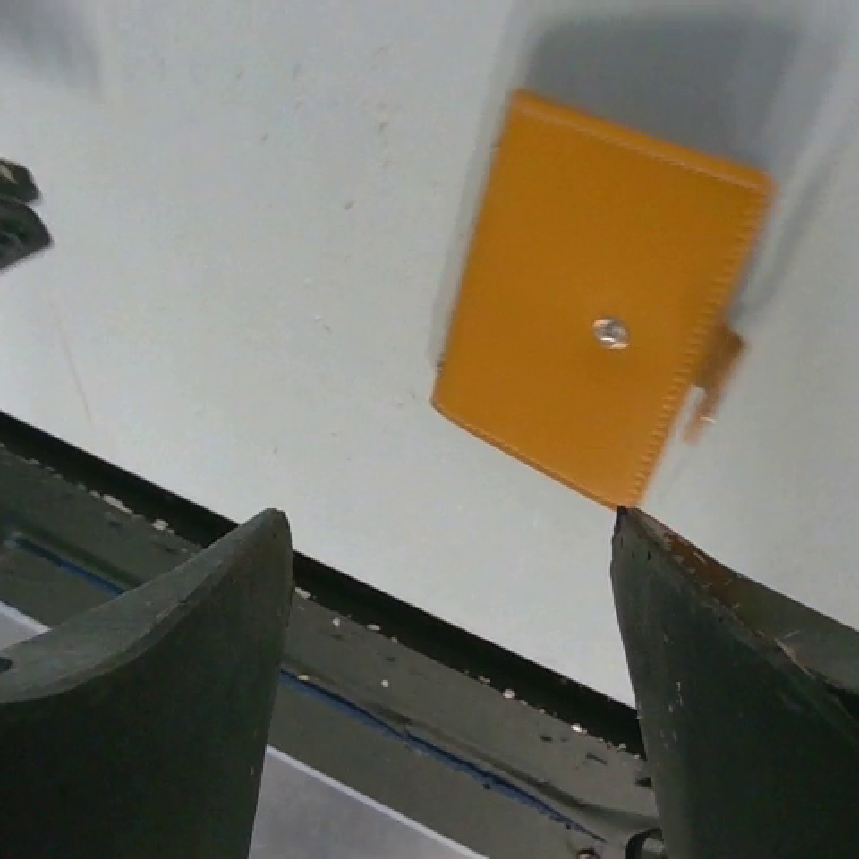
Must the jaws be moved left so they line up with the wallet seen at (x=618, y=224)?
No.

After going 150 millimeters forward, am I still short of the wallet seen at (x=618, y=224)?
No.

